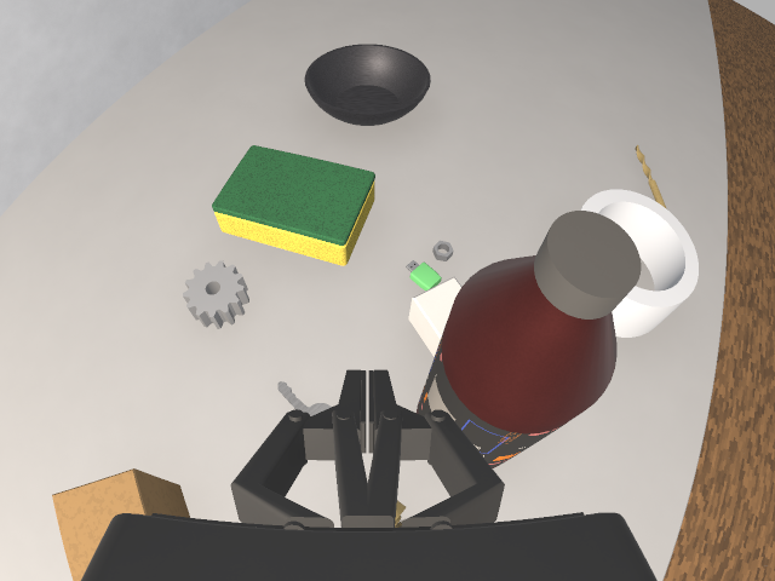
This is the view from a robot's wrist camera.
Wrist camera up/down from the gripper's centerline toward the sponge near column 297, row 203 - Up
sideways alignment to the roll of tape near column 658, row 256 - Right: 227 millimeters
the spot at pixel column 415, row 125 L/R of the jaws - Right
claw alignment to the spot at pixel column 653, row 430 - Right: 194 millimeters, then down: 93 millimeters
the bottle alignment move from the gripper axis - Right: 53 millimeters, then up: 32 millimeters
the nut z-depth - 339 millimeters
